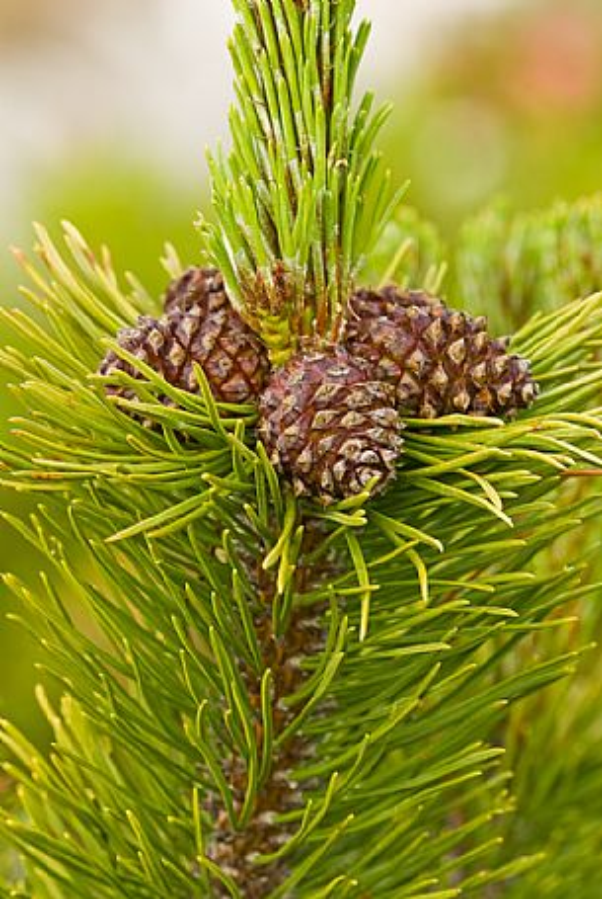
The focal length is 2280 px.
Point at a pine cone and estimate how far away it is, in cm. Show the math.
Position in the image: (437, 356)
Endpoints: (350, 311), (529, 404)
Size in pixels = √((529 - 350)² + (404 - 311)²) = 202 px
True size ≈ 3.9 cm
Distance = focal length · true size / size in pixels = 2280 · 3.9 / 202 = 44.0 cm
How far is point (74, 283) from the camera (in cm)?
46.4
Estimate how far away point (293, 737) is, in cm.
47.6
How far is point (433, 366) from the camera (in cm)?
43.8
